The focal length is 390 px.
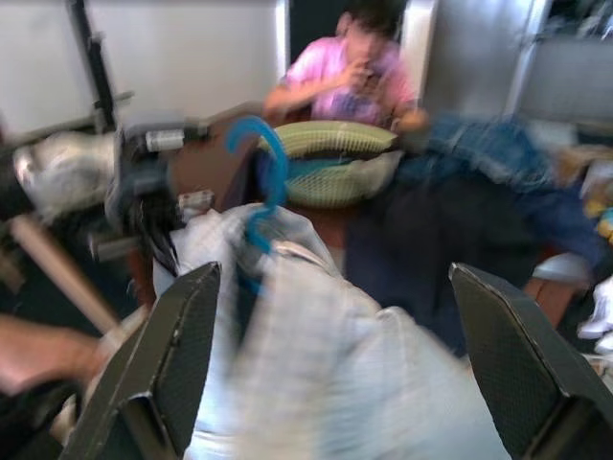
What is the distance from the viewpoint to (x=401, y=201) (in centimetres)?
66.7

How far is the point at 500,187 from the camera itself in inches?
25.11

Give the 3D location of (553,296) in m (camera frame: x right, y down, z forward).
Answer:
(0.369, 0.111, 0.567)

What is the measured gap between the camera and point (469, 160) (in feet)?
2.110

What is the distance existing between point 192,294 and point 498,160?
629 mm

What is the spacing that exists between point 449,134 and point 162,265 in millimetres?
543

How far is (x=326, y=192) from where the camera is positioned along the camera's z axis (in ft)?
2.325

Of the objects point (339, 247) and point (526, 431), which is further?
point (339, 247)

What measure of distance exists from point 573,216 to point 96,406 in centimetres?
73.2

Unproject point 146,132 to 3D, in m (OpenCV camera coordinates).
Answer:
(-0.123, -0.069, 0.297)

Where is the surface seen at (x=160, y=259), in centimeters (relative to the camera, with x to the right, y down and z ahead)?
(-11.8, 3.0, 31.2)

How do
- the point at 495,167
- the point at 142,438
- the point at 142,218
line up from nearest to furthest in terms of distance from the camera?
1. the point at 142,438
2. the point at 142,218
3. the point at 495,167

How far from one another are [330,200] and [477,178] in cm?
25.9

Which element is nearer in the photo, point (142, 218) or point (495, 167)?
point (142, 218)

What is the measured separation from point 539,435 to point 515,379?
10 mm

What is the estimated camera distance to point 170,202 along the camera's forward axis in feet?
1.040

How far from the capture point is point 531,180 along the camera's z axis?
600 millimetres

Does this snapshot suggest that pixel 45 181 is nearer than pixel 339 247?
Yes

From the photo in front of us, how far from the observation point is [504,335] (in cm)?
8.2

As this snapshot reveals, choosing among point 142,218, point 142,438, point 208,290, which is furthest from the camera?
point 142,218

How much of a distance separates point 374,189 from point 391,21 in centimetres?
55.5

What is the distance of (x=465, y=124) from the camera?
65.8cm

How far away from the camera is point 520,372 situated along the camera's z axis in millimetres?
76
